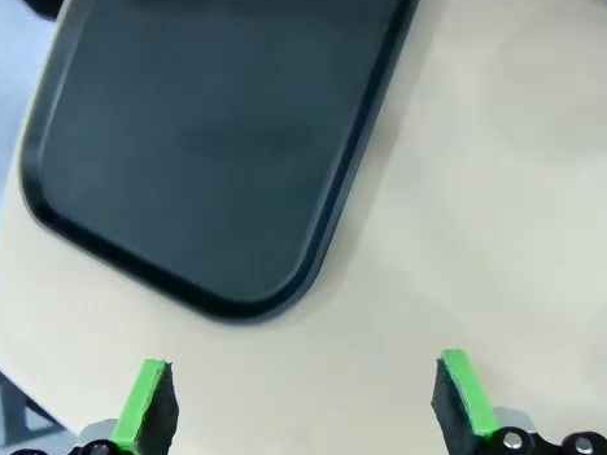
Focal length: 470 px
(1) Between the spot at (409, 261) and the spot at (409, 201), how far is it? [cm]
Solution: 3 cm
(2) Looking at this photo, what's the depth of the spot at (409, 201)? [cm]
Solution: Looks like 26 cm.
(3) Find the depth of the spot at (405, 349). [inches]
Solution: Around 10 in.
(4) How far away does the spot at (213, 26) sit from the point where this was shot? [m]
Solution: It's about 0.29 m away.
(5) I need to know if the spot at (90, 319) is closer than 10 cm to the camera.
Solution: No.
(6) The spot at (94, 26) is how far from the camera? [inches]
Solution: Estimated at 13 in.
